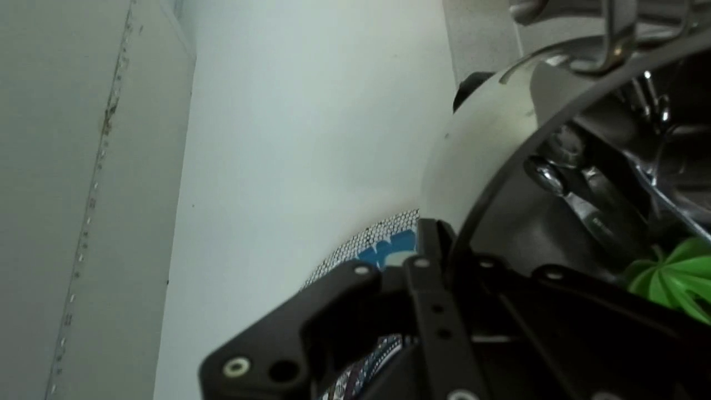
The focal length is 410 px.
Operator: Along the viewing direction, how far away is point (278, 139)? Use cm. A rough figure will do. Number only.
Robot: 59
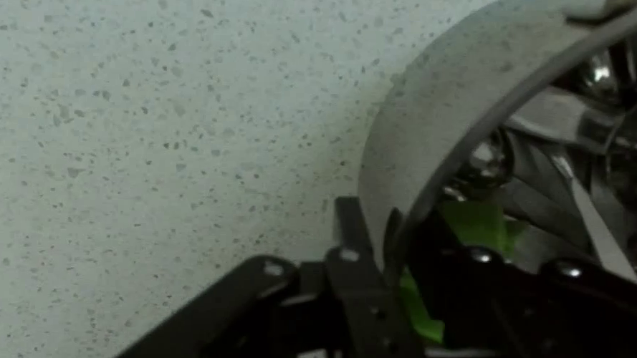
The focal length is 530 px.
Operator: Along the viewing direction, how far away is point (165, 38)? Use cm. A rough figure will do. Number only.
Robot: 20
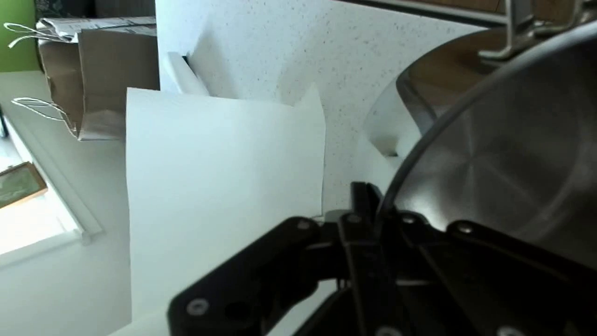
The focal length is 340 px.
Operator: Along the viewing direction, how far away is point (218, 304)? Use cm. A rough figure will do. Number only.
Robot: 9
